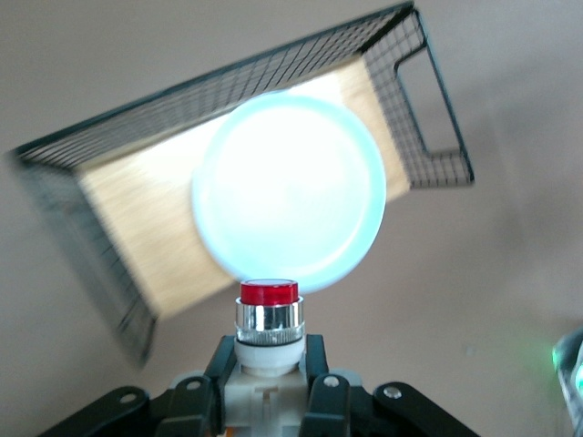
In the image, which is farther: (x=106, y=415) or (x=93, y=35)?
(x=93, y=35)

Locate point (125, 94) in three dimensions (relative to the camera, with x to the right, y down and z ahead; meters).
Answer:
(-0.212, -0.161, 0.439)

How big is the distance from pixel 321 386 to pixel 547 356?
791mm

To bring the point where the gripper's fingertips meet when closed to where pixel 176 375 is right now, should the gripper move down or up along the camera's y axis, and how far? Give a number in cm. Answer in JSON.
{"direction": "down", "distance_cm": 15.0}

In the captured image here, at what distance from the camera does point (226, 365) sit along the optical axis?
0.438 feet

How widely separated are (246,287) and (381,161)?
258mm

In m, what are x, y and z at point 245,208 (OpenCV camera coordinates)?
(-0.046, -0.014, 0.331)

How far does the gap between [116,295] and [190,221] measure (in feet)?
0.289

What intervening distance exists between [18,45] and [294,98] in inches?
13.23

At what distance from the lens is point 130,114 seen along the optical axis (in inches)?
8.86

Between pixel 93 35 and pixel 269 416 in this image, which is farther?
pixel 93 35

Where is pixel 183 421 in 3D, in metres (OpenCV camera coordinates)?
(-0.028, 0.051, 0.090)

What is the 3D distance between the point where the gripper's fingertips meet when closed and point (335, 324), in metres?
0.407

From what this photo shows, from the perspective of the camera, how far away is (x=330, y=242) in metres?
0.351

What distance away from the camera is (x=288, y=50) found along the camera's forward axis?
247 mm

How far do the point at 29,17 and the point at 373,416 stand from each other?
1.743ft

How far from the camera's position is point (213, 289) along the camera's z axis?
1.092 ft

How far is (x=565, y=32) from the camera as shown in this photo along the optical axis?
0.638 metres

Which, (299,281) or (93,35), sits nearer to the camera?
(299,281)

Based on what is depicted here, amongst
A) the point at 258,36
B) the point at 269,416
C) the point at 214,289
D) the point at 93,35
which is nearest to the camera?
the point at 269,416

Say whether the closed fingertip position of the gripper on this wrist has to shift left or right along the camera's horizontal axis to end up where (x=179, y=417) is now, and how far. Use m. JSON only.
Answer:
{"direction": "left", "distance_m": 0.020}

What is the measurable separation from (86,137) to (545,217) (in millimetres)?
751

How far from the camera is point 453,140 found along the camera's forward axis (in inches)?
22.87

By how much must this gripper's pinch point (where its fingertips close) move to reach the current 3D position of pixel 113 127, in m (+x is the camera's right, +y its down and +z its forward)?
(-0.111, -0.126, 0.071)

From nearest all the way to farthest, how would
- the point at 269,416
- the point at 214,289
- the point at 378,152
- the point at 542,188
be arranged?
the point at 269,416
the point at 214,289
the point at 378,152
the point at 542,188

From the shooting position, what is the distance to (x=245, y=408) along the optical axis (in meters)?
0.124

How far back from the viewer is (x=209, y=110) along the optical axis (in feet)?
1.015
